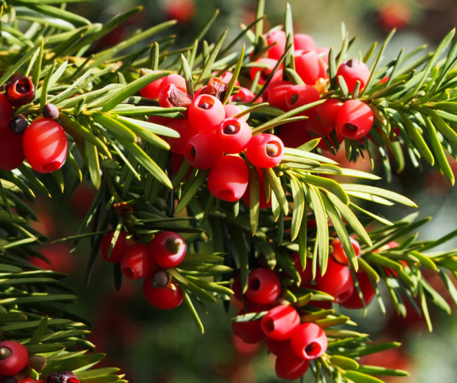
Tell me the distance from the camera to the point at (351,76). 16.3 cm.
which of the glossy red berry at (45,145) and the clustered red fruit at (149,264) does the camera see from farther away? The clustered red fruit.
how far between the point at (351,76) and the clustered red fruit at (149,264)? 7.0 cm.
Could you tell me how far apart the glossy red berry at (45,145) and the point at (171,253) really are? 4.3 cm.
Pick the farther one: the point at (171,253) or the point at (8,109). The point at (171,253).
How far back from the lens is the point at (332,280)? 17.5 cm.
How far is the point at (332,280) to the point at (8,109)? 9.4 cm.
